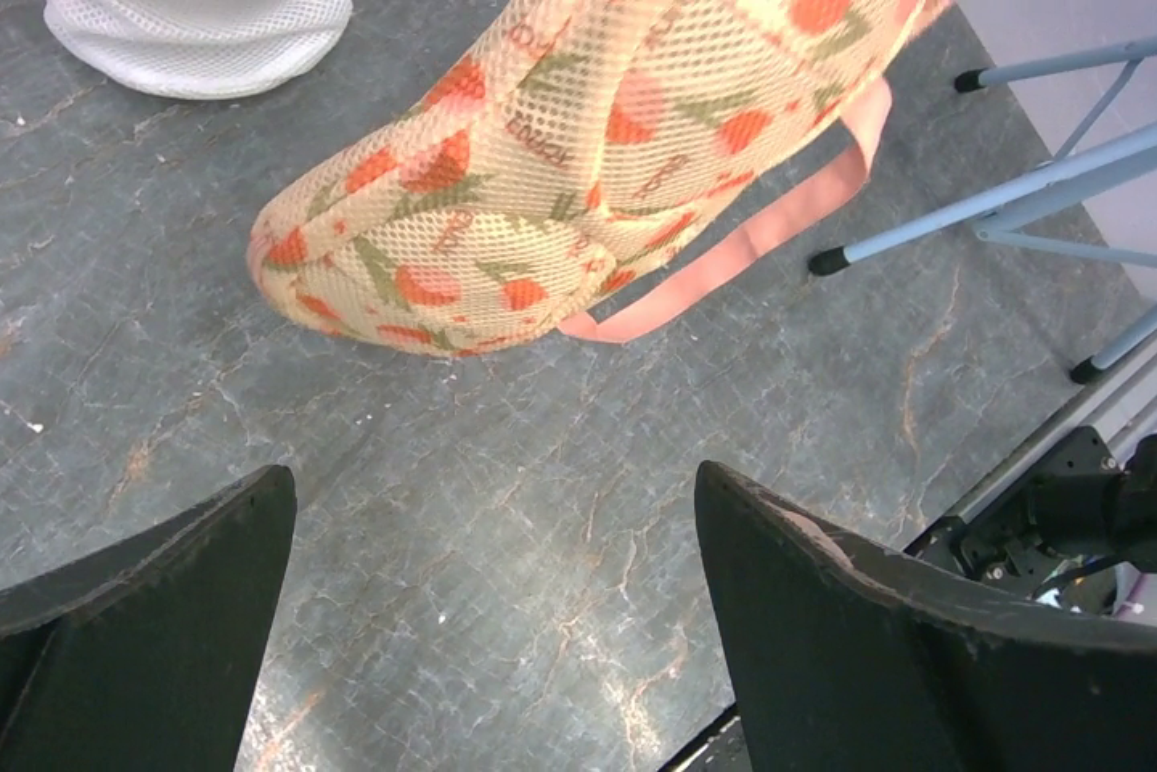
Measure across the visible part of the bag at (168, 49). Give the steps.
Real span ≈ 15.1 cm
Endpoints: (68, 49), (330, 49)
Span in the image = 330 - 68 = 262 px
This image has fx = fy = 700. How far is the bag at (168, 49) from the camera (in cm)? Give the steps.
Depth = focal length × real span / span in the image = 700 × 15.1 / 262 = 40.3 cm
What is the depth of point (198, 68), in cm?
41.1
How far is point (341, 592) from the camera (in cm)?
41.3
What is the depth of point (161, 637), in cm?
9.0
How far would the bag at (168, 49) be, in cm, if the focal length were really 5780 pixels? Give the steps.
Depth = focal length × real span / span in the image = 5780 × 15.1 / 262 = 333.1 cm
